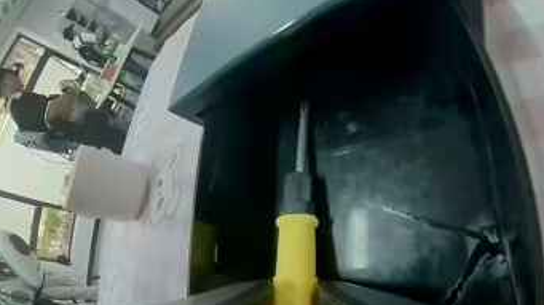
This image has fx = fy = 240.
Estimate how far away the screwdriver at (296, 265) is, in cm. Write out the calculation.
Real span ≈ 1.7 cm
Opposite edges: (276, 265), (314, 266)
Span in pixels = √((314 − 276)² + (266 − 265)²) = 38 px
Distance from the camera = focal length × real span / span in pixels = 240 × 1.7 / 38 = 10.7 cm
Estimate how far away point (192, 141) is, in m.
0.239
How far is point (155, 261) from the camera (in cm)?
22.7
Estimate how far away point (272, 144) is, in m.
0.137
